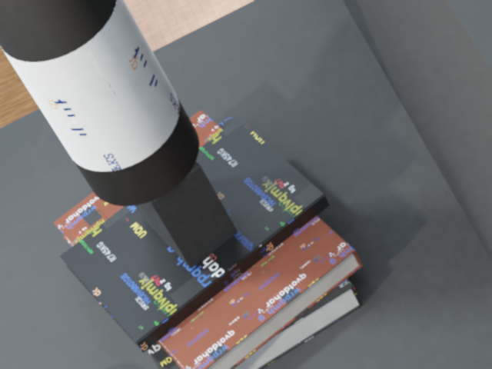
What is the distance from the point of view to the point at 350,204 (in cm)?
147.5

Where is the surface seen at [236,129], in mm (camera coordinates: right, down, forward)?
(-8, -43, 1488)

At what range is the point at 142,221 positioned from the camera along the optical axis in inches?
57.44

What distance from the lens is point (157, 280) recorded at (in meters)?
1.414

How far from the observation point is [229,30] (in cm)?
165.5

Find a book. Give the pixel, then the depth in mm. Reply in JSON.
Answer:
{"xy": [159, 275], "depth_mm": 1417}

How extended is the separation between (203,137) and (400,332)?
24.8cm

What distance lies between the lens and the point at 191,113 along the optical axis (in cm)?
160.4

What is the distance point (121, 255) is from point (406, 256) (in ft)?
0.712

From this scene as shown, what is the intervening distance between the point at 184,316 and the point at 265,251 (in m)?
0.078

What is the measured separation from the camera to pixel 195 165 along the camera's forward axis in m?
1.361

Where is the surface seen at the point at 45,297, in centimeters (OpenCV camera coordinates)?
(-16.2, 9.2, 152.5)

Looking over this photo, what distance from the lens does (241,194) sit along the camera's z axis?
144.0 centimetres

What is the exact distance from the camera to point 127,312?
4.606 ft

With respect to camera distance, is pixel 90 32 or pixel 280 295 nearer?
pixel 90 32

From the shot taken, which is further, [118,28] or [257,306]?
[257,306]

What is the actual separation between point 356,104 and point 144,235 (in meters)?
0.219

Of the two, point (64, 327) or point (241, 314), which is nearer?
point (241, 314)
